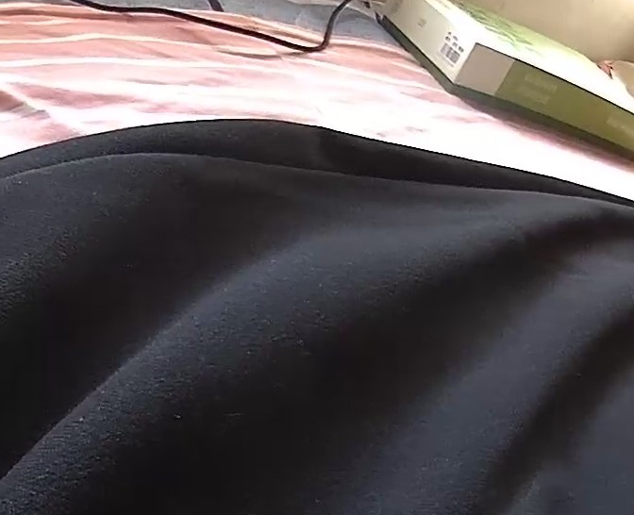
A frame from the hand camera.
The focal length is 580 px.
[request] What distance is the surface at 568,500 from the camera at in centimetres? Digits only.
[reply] 15.5
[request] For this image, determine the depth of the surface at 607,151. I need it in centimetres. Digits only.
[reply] 47.3
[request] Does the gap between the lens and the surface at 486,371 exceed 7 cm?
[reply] yes
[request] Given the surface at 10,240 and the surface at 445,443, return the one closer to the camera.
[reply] surface at 10,240
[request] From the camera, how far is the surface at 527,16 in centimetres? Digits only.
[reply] 63.9
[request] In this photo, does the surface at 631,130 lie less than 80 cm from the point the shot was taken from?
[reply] yes
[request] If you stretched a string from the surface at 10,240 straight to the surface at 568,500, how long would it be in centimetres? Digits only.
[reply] 17.4
